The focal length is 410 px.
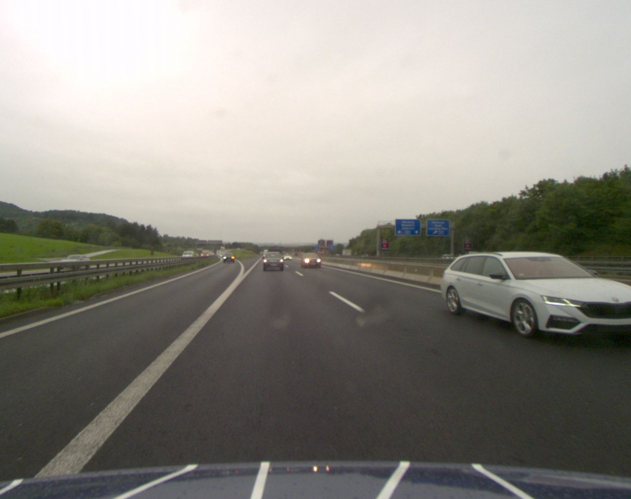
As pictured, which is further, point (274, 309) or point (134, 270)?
point (134, 270)

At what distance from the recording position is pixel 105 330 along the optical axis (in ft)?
28.6

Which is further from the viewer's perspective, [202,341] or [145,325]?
[145,325]

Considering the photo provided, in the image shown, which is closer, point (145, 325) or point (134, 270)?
point (145, 325)

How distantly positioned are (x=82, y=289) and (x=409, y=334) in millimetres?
13322

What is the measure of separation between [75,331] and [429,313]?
28.0ft

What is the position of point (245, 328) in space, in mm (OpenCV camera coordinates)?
(-1637, 1752, 8997)

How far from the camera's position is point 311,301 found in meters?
13.6

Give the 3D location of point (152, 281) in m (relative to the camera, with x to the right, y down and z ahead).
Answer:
(-9.76, 1.88, 23.24)

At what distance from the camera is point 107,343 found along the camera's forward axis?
754 centimetres

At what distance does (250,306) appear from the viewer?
12.7m

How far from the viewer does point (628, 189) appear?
59.5 m

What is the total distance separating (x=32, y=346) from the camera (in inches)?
282

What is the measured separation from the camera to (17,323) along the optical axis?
9.77 meters

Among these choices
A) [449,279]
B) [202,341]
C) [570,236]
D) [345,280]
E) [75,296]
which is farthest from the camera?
[570,236]

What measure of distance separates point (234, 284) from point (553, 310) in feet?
50.8

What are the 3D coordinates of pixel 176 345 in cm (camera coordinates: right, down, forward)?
(-262, 178, 731)

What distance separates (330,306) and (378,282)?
9159 millimetres

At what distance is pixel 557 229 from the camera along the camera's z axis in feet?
208

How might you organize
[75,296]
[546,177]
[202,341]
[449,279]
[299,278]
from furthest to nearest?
[546,177] → [299,278] → [75,296] → [449,279] → [202,341]

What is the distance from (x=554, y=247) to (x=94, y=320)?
72208mm

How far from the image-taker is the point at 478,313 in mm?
8918

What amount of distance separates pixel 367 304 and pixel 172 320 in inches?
227
